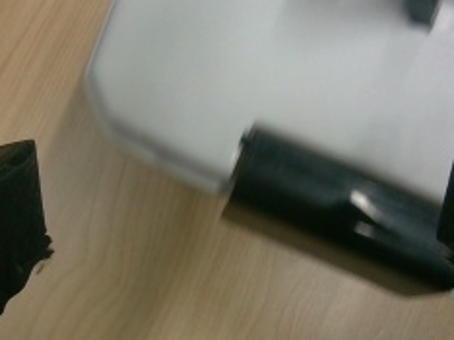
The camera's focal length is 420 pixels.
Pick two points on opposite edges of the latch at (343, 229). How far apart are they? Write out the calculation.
Real span: about 2.7 cm
Opposite edges: (330, 261), (367, 176)
Apparent span = sqrt((367 - 330)^2 + (261 - 176)^2) = 93 px
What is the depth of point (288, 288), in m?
0.257
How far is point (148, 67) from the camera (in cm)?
12.6
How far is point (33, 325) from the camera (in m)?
0.263
